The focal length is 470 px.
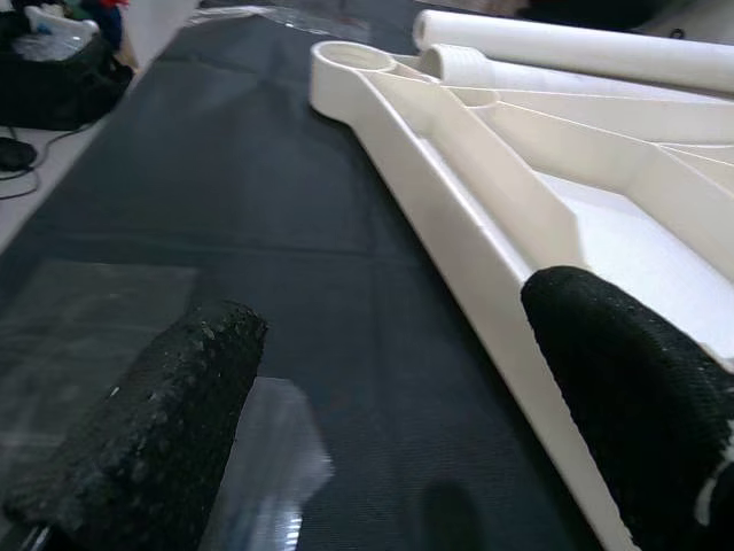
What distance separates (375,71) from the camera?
294mm

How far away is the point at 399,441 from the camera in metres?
0.153

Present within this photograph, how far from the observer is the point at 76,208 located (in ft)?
0.701

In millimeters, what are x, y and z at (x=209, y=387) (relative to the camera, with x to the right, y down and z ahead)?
(-26, 18, 73)

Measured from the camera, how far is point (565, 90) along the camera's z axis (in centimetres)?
33.9

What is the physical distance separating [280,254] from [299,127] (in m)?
0.125

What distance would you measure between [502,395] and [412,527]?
6.5cm

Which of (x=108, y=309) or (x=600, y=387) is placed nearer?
(x=600, y=387)

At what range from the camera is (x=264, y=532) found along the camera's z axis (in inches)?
4.86

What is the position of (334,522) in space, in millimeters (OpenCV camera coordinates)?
(-11, 69, 129)

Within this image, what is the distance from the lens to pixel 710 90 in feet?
1.358

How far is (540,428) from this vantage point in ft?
0.546

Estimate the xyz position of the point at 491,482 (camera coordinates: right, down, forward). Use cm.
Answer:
(3.7, 6.6, 14.8)

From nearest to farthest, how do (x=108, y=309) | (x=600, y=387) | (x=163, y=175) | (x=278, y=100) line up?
(x=600, y=387) → (x=108, y=309) → (x=163, y=175) → (x=278, y=100)

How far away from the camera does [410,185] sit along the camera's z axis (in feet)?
0.809

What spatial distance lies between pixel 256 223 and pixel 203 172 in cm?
5.2

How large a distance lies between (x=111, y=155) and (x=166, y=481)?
24.1 cm

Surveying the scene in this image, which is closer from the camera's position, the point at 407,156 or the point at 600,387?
the point at 600,387

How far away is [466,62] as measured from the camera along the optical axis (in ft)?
0.994

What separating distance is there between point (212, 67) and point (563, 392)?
361 millimetres

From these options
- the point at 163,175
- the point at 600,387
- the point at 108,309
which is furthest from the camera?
the point at 163,175

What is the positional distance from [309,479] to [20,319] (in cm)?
11.5

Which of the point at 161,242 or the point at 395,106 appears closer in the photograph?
the point at 161,242
